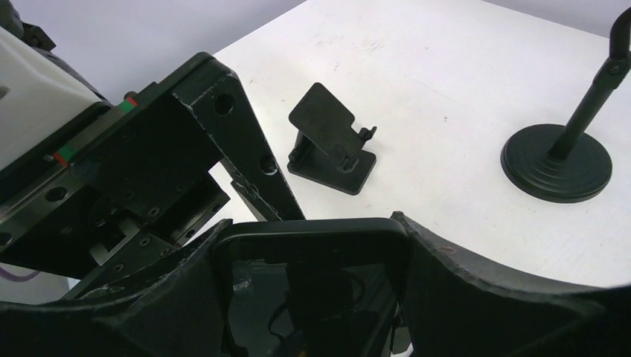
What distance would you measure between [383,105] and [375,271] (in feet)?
1.430

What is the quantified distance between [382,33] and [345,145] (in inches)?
14.10

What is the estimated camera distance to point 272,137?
0.519 m

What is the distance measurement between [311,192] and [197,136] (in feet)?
1.017

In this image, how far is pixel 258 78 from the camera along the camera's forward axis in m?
0.622

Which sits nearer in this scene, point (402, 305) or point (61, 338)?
point (61, 338)

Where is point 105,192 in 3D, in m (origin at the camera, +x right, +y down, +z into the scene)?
(-0.079, 0.004, 0.120)

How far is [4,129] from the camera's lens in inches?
3.87

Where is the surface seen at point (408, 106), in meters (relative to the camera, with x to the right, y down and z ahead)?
(0.144, -0.116, 0.501)

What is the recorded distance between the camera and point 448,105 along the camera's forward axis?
0.486m

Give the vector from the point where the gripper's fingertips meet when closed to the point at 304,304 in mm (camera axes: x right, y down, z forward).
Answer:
(-3, 28, -30)

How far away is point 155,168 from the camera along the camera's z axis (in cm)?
13.1

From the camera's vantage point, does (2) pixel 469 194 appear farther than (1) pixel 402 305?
Yes

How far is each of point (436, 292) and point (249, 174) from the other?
0.272 feet

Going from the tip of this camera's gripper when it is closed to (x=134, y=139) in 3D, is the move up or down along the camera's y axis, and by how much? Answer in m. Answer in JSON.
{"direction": "up", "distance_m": 0.033}

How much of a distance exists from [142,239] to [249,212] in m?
0.292

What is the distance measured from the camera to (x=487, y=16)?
0.597 metres

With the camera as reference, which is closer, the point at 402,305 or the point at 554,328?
the point at 554,328

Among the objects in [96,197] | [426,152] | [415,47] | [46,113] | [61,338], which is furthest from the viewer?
[415,47]

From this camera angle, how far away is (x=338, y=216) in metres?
0.412

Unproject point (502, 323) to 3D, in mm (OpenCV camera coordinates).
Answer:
(41, 31, 69)

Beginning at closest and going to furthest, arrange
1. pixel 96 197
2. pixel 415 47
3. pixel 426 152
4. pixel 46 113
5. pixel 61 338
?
pixel 61 338, pixel 46 113, pixel 96 197, pixel 426 152, pixel 415 47

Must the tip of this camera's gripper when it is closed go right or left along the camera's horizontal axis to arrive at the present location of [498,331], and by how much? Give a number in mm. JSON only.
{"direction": "right", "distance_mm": 42}

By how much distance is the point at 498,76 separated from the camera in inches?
19.70

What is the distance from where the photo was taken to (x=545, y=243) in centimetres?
34.2

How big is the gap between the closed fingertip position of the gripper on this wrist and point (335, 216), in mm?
266

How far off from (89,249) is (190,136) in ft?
0.223
